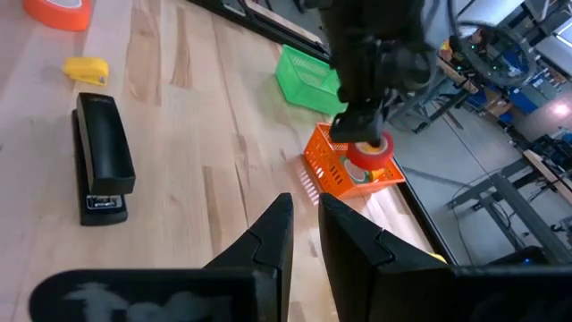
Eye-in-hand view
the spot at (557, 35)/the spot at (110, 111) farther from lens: the spot at (557, 35)
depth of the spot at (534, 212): 2.29 m
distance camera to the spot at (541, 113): 4.38 m
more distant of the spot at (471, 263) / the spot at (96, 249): the spot at (471, 263)
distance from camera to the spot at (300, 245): 0.34 m
